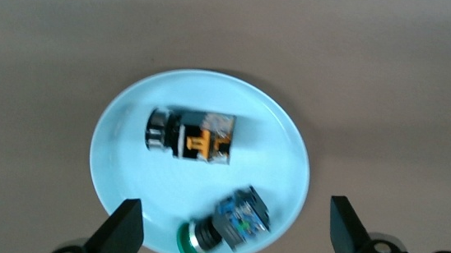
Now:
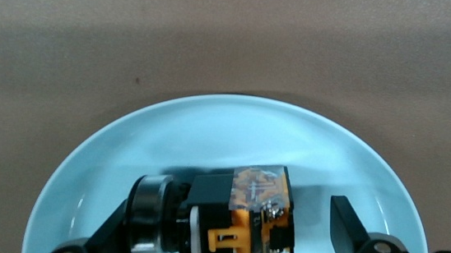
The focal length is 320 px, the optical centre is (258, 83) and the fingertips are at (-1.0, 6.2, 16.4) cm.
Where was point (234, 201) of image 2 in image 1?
[204, 126]
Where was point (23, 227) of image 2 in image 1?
[91, 133]
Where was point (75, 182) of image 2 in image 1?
[120, 110]
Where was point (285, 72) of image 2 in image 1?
[239, 60]
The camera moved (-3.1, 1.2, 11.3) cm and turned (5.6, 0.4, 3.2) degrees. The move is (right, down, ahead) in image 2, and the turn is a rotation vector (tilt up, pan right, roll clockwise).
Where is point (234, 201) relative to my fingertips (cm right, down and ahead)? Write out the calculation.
Same point in image 1: (204, 126)
Lens distortion: small
Corrected for the turn = (204, 126) rotated by (-5.6, -0.4, -3.2) degrees = (204, 162)
Disparity in y = 162 - 201 = -39 px
Pixels from centre = 162 - 83 = 79 px
Depth = (focal length * move down - pixels from centre * move ahead) / disparity = (320 * 1.2 - 79 * 11.3) / (-39) = (384 - 892.7) / (-39) = -508.7 / (-39) = 13.0 cm
Right of the camera = (x - centre x) * depth / focal length = (234 - 258) * 13.0 / 320 = -1.0 cm
Down from the camera = (y - centre y) * depth / focal length = (201 - 83) * 13.0 / 320 = 4.8 cm
Offset = (right, down, depth) - fingertips = (-1.0, 4.8, 13.0) - (-1.0, 6.2, 16.4) = (0.0, -1.4, -3.4) cm
If I closed now, would that point be between the fingertips? maybe
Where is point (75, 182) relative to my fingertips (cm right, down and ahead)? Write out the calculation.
Same point in image 1: (120, 110)
Lens distortion: too large to triangulate
Depth ≈ 14.5 cm
Right of the camera ≈ -8.4 cm
Down from the camera ≈ 4.6 cm
Offset = (right, down, depth) - fingertips = (-8.4, 4.6, 14.5) - (-1.0, 6.2, 16.4) = (-7.4, -1.6, -1.9) cm
If I closed now, would that point be between the fingertips? no
